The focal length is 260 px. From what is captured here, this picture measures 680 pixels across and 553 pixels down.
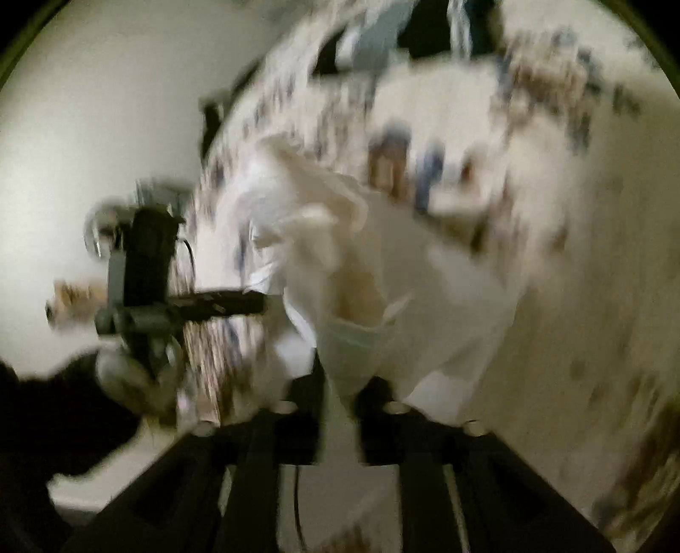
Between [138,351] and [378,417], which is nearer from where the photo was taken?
[378,417]

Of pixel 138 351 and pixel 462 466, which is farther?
pixel 138 351

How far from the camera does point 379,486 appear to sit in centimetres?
15.4

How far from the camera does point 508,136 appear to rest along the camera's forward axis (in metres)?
0.13

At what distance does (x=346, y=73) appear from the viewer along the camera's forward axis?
0.26m

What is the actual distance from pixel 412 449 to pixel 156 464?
0.07 metres

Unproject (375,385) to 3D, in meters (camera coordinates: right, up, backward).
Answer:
(0.015, -0.038, -0.097)

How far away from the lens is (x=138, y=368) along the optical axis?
0.21 meters

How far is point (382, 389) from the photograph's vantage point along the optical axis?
9.5 cm

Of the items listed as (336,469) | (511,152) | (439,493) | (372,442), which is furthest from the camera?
(336,469)

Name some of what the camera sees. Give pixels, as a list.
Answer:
- white garment [352, 339]
- bedspread [574, 213]
- pale wall [105, 127]

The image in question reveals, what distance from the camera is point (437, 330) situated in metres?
0.15

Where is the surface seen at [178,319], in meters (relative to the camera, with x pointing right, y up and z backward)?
(-0.139, -0.026, -0.195)

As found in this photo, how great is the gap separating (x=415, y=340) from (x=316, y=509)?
0.652 ft

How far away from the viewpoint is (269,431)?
0.230ft

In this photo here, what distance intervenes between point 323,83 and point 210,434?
42.0cm

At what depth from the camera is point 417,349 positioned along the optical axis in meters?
0.15

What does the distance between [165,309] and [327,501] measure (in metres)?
0.23
